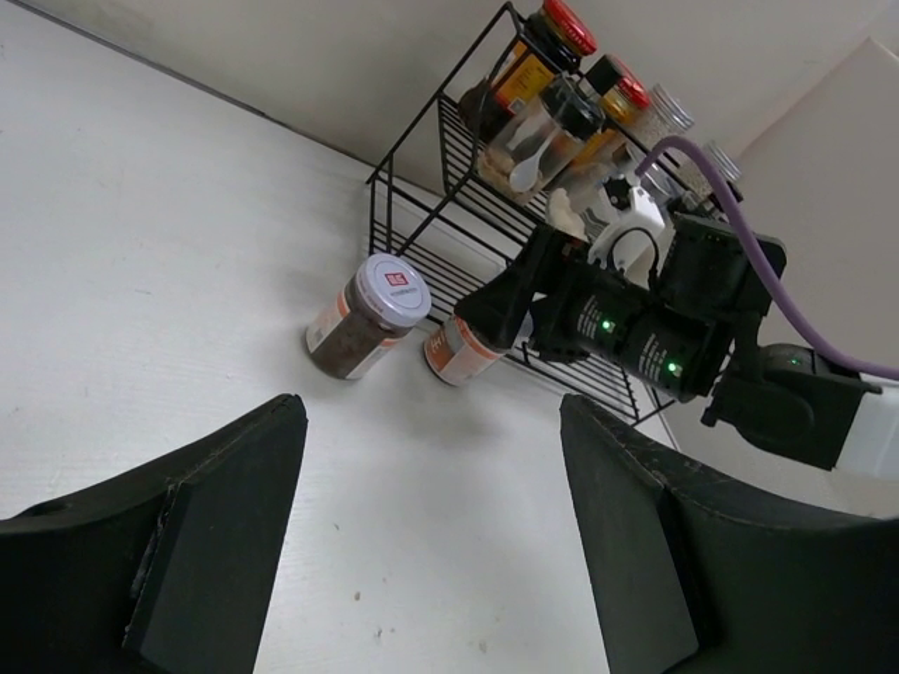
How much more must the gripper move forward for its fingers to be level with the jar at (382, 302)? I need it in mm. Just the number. 187
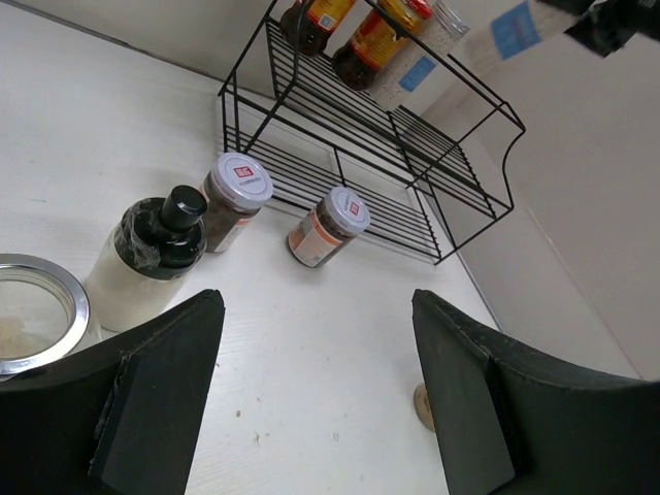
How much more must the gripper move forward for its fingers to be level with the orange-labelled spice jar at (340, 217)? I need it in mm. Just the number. 236
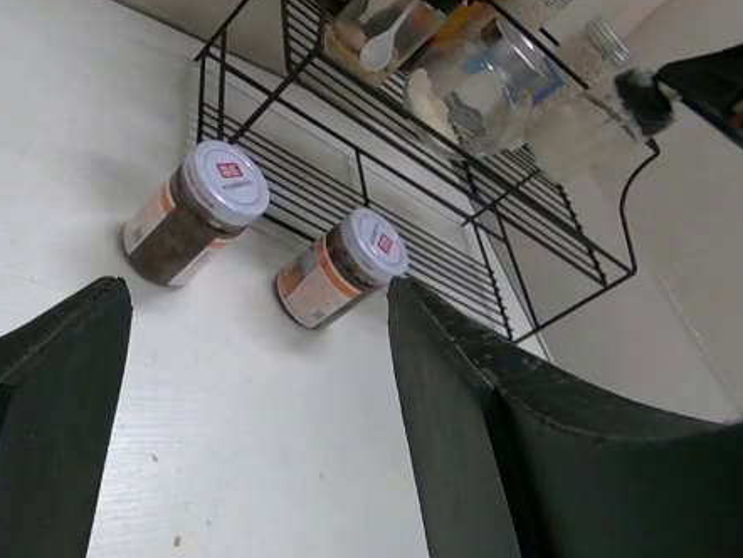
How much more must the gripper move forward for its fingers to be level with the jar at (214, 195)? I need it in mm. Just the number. 183
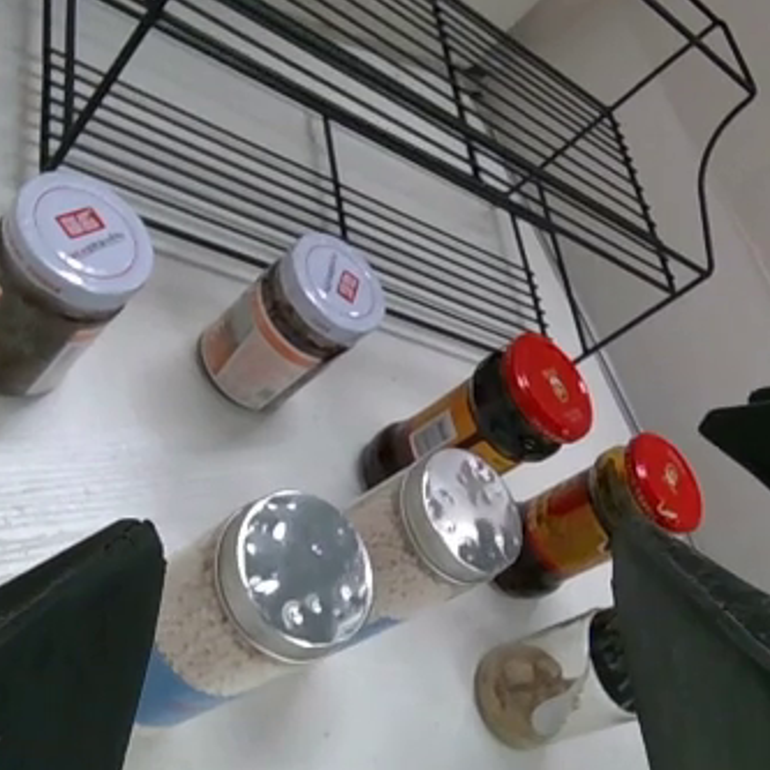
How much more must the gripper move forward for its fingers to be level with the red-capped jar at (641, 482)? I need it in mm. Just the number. 227
